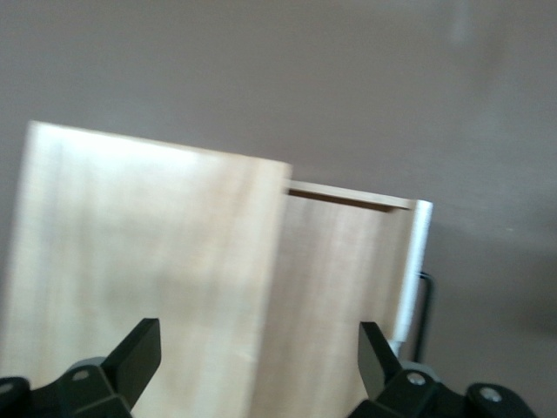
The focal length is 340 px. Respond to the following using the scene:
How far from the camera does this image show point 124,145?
0.33 m

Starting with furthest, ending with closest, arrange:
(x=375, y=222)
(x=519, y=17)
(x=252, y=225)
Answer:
(x=519, y=17) > (x=375, y=222) > (x=252, y=225)

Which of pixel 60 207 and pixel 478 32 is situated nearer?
pixel 60 207

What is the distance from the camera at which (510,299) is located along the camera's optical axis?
1.629 ft

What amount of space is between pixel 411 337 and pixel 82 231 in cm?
46.5

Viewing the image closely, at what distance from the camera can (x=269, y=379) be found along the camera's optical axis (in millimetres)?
431

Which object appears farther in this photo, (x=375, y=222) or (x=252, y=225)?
(x=375, y=222)

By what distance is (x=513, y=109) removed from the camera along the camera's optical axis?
49.5cm

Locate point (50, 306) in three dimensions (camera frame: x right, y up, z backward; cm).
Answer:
(-23.0, -9.4, -33.4)

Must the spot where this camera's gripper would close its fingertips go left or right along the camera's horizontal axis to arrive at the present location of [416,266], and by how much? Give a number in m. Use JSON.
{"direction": "right", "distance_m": 0.146}

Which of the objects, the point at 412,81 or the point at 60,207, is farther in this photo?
the point at 412,81

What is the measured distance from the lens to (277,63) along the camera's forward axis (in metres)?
0.52

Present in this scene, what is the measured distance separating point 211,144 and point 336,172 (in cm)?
20.0

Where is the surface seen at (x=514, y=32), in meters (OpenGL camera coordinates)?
(0.345, 0.266, -0.494)

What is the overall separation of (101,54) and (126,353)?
1.902 ft

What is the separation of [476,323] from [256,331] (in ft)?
1.21

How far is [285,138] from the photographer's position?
0.52 metres

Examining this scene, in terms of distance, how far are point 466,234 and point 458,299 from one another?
0.10 meters

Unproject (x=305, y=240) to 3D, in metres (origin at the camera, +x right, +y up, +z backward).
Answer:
(0.031, -0.035, -0.420)

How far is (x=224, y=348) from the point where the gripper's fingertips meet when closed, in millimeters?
176

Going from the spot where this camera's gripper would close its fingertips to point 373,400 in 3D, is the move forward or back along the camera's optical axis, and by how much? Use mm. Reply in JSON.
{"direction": "back", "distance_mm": 74}

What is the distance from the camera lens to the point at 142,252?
12.83 inches

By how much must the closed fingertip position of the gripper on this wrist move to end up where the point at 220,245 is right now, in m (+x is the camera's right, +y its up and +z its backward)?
(-0.047, 0.032, -0.155)

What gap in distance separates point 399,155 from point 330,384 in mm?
336

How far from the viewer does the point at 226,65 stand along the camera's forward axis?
1.738 ft

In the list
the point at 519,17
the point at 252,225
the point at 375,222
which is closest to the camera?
the point at 252,225

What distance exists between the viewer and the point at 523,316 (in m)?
0.49
